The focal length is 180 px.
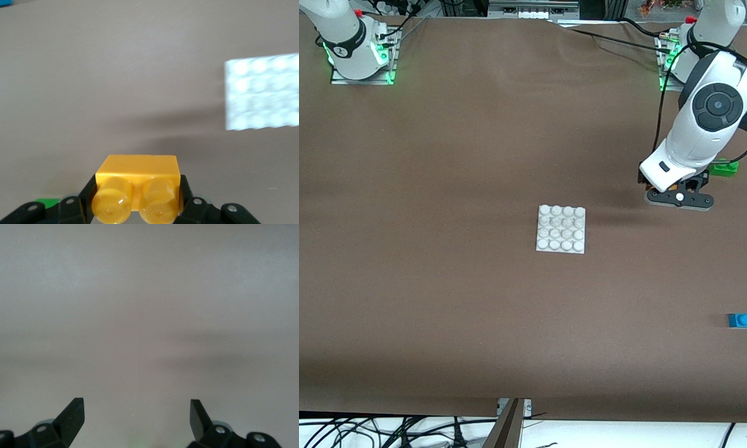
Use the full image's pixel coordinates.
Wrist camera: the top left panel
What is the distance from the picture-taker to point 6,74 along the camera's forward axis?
346 millimetres

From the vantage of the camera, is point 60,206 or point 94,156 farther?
point 94,156

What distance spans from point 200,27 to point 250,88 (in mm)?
138

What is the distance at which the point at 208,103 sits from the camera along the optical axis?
1.105ft

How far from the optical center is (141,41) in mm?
322

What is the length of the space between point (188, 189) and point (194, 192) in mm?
272

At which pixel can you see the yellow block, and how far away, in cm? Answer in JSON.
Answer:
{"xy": [138, 186], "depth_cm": 13.7}

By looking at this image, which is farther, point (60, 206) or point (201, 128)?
point (201, 128)

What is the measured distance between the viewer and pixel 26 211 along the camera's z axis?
0.326 ft

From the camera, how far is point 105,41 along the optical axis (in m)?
0.326

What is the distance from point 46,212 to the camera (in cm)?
10.7

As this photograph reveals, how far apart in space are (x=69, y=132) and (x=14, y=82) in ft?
0.466

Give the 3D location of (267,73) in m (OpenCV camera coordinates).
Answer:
(0.202, -0.070, 0.311)

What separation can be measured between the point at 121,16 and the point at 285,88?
1.026 feet

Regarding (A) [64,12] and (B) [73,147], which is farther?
(B) [73,147]

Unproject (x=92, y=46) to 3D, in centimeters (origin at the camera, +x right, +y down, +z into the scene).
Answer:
(-10.7, -12.2, 32.8)

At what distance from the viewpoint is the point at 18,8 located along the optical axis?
0.323m

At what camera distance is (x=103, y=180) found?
5.42 inches
